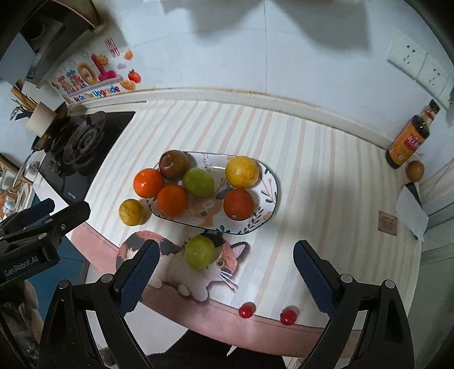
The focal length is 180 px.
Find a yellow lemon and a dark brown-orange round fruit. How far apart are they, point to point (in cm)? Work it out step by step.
Yellow lemon: pixel (241, 169), depth ≈ 30.5 cm
Dark brown-orange round fruit: pixel (238, 201), depth ≈ 29.2 cm
Offset across the image ≈ 5.5 cm
Depth offset = 30.5 − 29.2 = 1.3 cm
Distance = √(offset across the image² + depth offset²) = √(5.5² + 1.3²) = 5.7 cm
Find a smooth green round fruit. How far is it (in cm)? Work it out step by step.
Position in the image: (197, 181)
Edge pixels: (187, 171), (210, 194)
Span in pixels = √((210 − 187)² + (194 − 171)²) = 33 px
Actual span ≈ 6.1 cm
Depth = focal length × actual span ÷ span in pixels = 180 × 6.1 ÷ 33 = 33.3 cm
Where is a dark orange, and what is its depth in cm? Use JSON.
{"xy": [149, 181], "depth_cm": 31.7}
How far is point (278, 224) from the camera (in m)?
0.325
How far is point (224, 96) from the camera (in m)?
0.449
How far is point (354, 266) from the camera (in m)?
0.264
